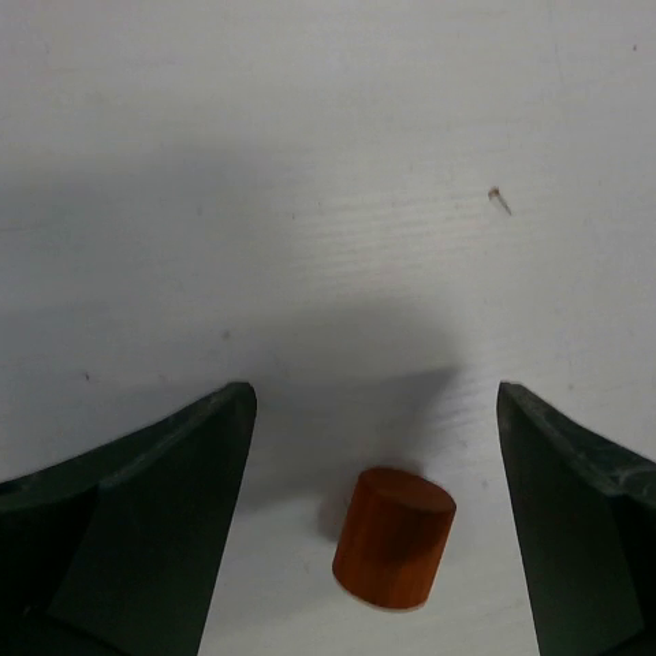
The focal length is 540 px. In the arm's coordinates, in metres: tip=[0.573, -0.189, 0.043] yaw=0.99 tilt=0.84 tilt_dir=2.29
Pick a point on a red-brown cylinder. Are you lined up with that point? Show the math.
Red-brown cylinder: pixel (394, 556)
Going straight down, the gripper lands at: (362, 385)
Offset right in the image ≈ 0.003 m
Offset up in the image ≈ -0.042 m
Image right, in the arm's axes = (cos(yaw), sin(yaw)) = (cos(0.99), sin(0.99)) = (0.549, 0.836)
Image up, in the arm's axes = (-sin(yaw), cos(yaw)) = (-0.836, 0.549)
Move = offset right × image right + offset up × image up = 0.003 × (0.549, 0.836) + (-0.042) × (-0.836, 0.549) = (0.037, -0.021) m
Goal = tip + move = (0.573, -0.189) + (0.037, -0.021) = (0.610, -0.210) m
Distance to move = √(0.037² + (-0.021)²) = 0.043 m
Lined up (within 0.02 m)? 0.043 ≥ 0.02, so no
